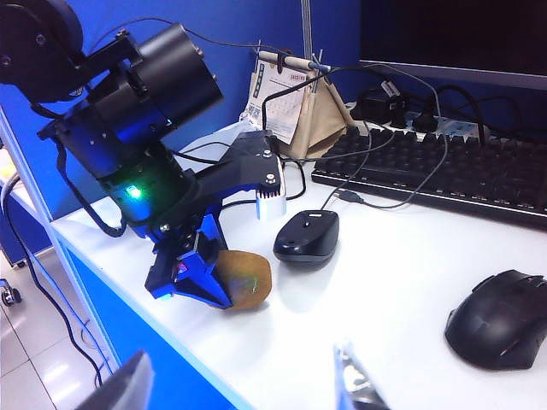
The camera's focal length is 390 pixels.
In this image, how far are the gripper's fingertips from the black mouse seen at x=497, y=330 (cm)? -> 28 centimetres.
